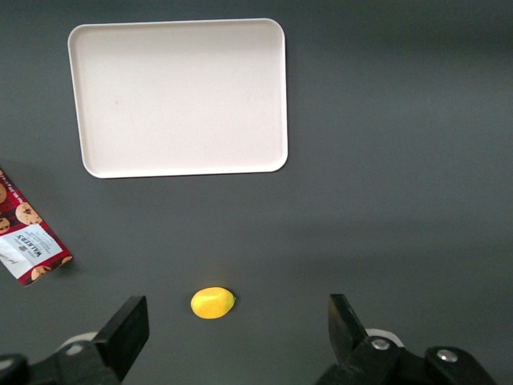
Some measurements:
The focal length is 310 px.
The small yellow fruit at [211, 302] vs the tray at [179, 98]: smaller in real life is the small yellow fruit.
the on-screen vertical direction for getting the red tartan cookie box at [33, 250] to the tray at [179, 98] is up
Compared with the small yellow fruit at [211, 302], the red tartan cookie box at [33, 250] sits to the left in the photo.
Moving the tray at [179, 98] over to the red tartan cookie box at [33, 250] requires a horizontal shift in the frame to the left.
